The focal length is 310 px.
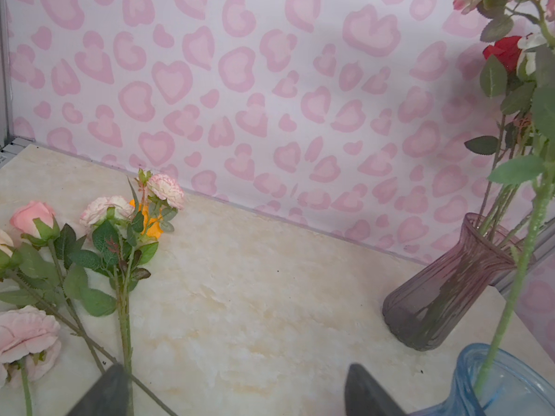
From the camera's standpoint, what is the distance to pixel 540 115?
25.5 cm

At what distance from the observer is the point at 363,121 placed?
63.3 cm

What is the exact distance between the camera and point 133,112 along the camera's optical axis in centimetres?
56.6

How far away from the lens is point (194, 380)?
36.5cm

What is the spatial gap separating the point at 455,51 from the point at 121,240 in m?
0.625

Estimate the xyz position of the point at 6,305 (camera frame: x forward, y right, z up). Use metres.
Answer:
(0.324, -0.316, -0.107)

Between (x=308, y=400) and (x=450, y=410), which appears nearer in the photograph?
(x=450, y=410)

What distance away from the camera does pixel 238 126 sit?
1.986ft

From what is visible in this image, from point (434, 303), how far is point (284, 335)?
0.804 feet

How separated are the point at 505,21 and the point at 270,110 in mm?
360

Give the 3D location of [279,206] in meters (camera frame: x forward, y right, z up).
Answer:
(0.718, -0.001, 0.003)

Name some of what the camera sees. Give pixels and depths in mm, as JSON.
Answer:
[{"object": "loose flowers", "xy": [115, 243], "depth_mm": 413}]

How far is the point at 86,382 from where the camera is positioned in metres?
0.312

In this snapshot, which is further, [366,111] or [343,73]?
[366,111]

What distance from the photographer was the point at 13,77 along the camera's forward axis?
50.4 centimetres

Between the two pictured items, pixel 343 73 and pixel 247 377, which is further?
pixel 343 73

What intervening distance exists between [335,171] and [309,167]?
5.5cm

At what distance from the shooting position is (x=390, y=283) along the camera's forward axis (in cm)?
69.0
